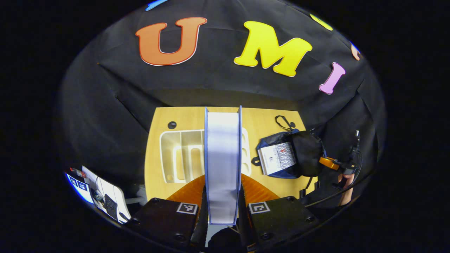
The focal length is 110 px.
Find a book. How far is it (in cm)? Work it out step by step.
Location: (223, 164)
Opposite edges: (204, 166), (241, 166)
Size in the image = 241 - 204 = 37 px
Real size ≈ 4.1 cm
Depth = focal length × real size / size in the image = 110 × 4.1 / 37 = 12.2 cm
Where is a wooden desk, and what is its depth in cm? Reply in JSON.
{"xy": [155, 147], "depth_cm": 51.1}
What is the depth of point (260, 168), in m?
0.55
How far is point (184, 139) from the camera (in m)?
0.46
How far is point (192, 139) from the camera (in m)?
0.47
